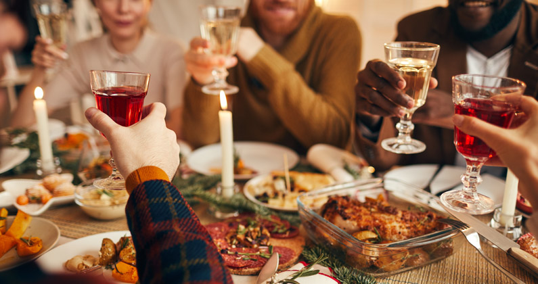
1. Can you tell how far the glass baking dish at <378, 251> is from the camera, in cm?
71.0 centimeters.
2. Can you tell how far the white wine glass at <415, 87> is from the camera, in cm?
80.9 centimeters.
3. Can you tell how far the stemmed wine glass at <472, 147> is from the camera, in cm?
68.8 centimeters.
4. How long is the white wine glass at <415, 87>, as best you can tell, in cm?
16.2 centimeters.
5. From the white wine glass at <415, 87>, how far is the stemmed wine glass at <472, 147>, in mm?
154 millimeters.
